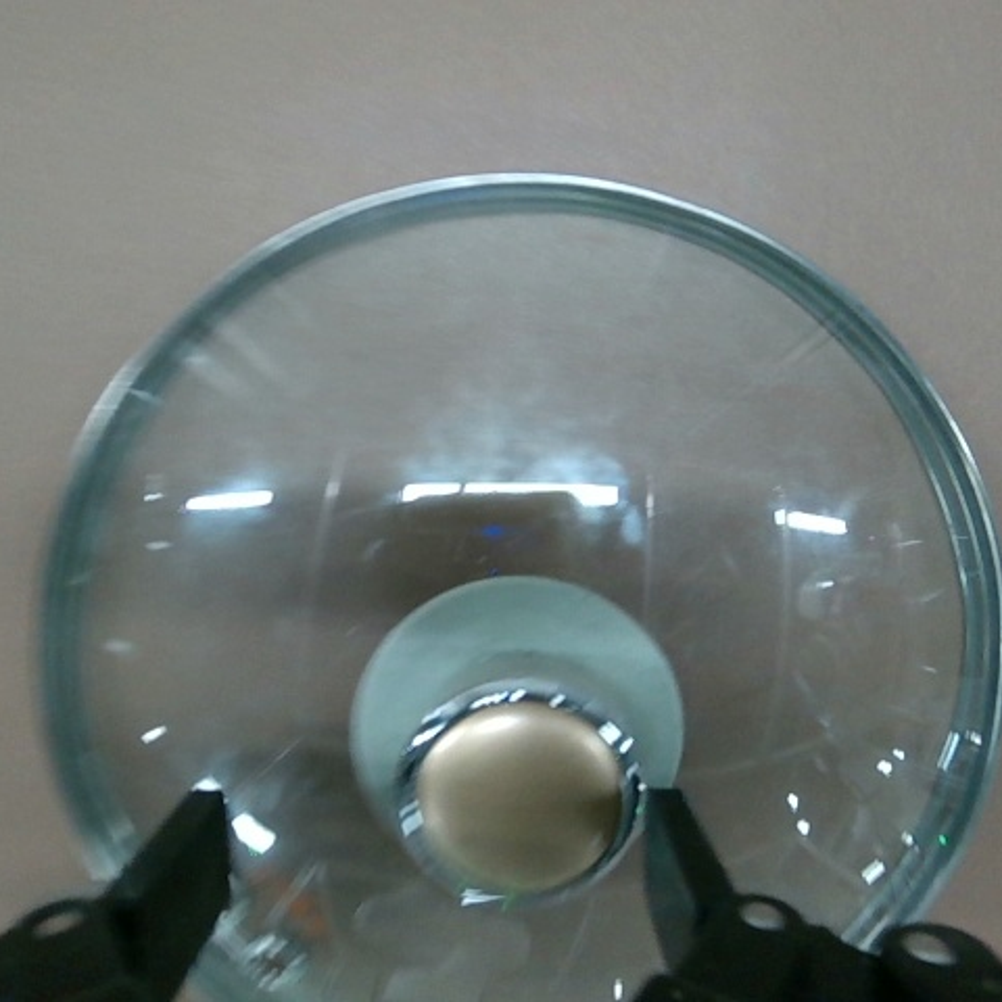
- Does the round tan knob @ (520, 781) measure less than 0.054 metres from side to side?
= yep
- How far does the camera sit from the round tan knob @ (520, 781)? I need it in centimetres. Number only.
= 13.8
